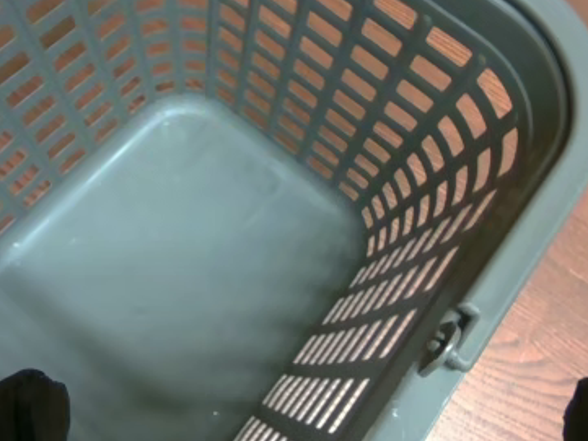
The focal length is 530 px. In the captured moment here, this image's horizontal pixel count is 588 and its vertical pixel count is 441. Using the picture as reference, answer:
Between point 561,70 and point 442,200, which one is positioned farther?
point 442,200

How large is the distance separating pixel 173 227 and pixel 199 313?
3.00 inches

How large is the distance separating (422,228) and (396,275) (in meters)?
0.05

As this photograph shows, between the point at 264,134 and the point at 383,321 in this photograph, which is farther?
the point at 264,134

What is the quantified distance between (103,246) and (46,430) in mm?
359

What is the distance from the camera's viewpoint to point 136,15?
37.9 centimetres

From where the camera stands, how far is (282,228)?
458 mm

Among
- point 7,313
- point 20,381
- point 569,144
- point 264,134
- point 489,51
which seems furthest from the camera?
point 264,134

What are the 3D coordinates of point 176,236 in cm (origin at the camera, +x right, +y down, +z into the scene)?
(-9.8, 1.4, 44.7)

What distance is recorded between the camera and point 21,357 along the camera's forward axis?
0.40m

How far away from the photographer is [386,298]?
285 millimetres

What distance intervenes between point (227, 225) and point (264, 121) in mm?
95

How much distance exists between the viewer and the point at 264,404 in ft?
1.26

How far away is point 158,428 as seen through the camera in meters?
0.40

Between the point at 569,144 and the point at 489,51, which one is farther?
the point at 489,51

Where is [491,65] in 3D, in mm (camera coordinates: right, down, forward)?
(93, -73, 244)

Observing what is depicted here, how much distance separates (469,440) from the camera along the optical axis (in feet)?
1.45

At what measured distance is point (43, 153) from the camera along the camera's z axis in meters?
0.40

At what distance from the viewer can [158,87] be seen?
46.2 cm

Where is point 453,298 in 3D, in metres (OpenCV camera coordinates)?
(0.058, 0.028, 0.191)

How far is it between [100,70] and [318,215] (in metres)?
0.21

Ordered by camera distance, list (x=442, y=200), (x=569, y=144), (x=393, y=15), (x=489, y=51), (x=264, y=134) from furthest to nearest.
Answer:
(x=264, y=134)
(x=442, y=200)
(x=393, y=15)
(x=489, y=51)
(x=569, y=144)

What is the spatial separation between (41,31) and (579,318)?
499mm
